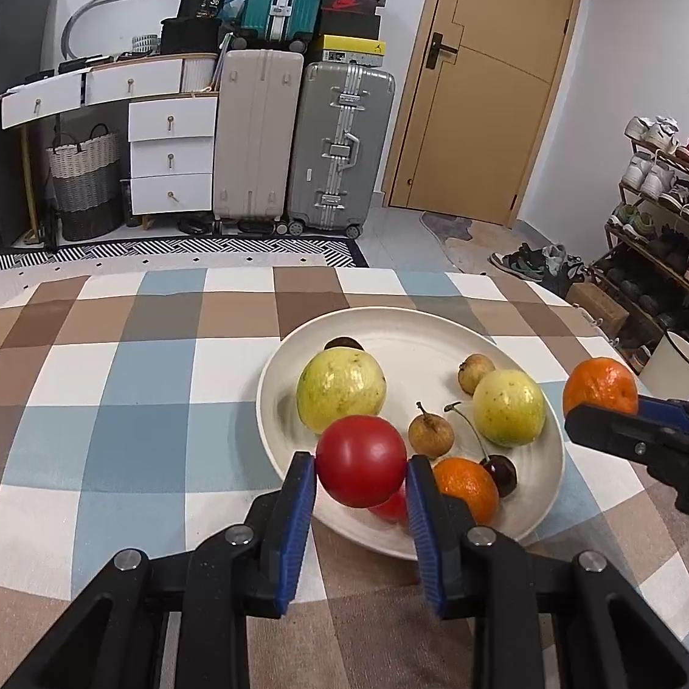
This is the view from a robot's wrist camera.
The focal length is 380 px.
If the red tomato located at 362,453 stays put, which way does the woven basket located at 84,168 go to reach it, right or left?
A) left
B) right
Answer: B) right
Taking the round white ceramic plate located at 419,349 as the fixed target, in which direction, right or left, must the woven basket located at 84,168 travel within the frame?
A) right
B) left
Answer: A) right
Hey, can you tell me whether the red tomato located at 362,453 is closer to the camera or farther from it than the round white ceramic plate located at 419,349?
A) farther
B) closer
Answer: B) closer
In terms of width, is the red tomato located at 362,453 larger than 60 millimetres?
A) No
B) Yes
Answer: A) No
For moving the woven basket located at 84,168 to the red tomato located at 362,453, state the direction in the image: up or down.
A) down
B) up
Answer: A) down
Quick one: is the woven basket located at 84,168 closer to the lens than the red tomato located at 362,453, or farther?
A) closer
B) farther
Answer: B) farther
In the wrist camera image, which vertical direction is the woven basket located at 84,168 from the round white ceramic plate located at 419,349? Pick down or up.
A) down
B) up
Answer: B) up
